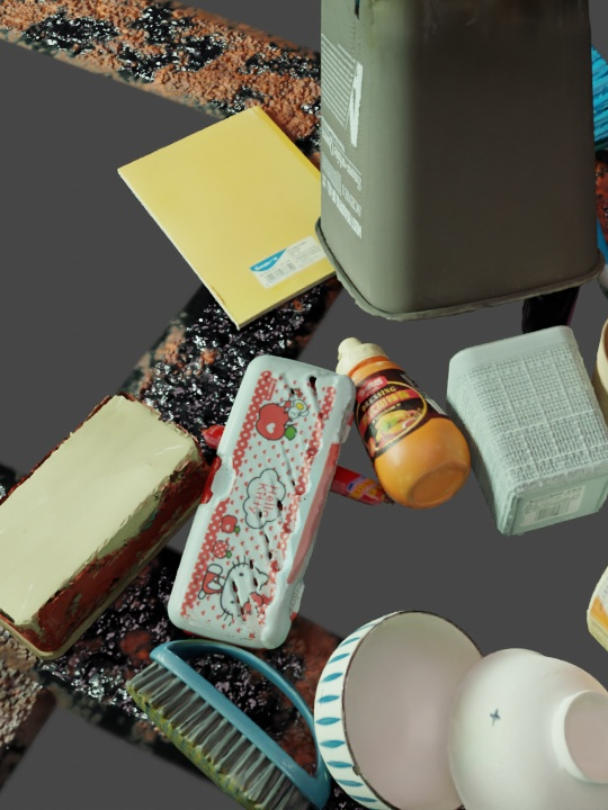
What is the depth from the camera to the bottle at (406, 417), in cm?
74.4
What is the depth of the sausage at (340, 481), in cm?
74.2
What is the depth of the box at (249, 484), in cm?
69.8
